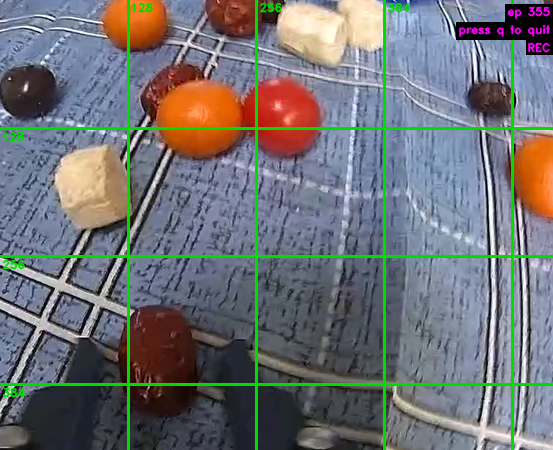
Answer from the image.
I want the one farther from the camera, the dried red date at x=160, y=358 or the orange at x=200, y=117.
the orange
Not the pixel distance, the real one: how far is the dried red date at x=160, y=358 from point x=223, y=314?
0.032 meters
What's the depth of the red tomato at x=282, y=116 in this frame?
0.160 meters
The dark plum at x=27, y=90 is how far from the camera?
0.168 meters
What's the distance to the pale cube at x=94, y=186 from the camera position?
0.133 meters
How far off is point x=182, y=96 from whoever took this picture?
0.161 meters
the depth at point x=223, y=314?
0.138 meters
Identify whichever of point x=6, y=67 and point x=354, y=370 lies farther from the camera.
point x=6, y=67
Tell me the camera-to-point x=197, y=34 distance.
0.226 meters
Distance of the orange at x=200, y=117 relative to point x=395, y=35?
0.150 meters
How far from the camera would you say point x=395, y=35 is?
0.244 meters
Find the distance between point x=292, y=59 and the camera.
0.222 meters
